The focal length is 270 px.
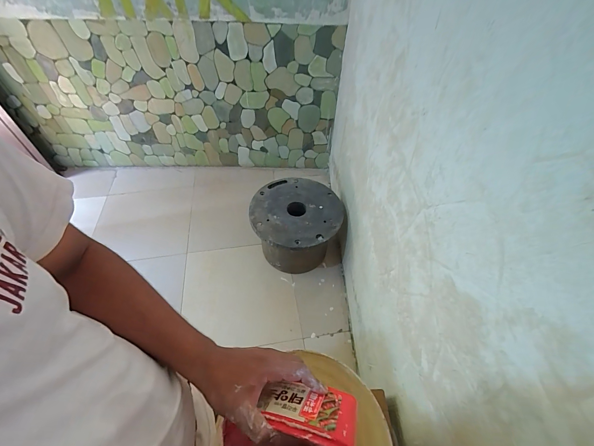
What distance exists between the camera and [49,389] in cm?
18.8

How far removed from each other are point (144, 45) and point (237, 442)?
180.4 cm

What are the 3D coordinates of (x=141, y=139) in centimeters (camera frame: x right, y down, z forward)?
(-111.0, -59.6, 192.5)

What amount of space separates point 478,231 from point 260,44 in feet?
4.916

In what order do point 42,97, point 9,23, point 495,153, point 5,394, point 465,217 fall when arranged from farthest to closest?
point 42,97, point 9,23, point 465,217, point 495,153, point 5,394

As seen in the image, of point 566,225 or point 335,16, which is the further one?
point 335,16

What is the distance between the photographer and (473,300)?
1.574ft

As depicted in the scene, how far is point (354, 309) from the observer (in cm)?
129.2

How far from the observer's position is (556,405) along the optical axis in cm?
32.7

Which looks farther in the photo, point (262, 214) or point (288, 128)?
point (288, 128)

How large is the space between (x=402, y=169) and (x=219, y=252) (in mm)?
1233

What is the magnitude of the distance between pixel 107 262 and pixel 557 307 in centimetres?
55.9

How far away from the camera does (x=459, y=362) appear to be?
0.513 metres

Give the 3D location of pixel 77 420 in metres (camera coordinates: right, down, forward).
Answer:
(-0.160, 0.144, 0.197)

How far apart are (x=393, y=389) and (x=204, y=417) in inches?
25.16

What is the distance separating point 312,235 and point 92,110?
1.642 meters

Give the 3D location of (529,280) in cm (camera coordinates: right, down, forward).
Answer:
(31.6, 7.8, 36.7)

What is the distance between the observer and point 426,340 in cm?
63.1

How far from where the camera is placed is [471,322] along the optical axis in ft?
1.578

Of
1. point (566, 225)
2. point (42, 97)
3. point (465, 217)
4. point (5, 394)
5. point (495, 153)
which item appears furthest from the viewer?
point (42, 97)

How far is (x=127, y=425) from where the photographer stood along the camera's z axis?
8.99 inches

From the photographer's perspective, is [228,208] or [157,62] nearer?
[157,62]

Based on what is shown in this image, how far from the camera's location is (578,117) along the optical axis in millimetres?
302
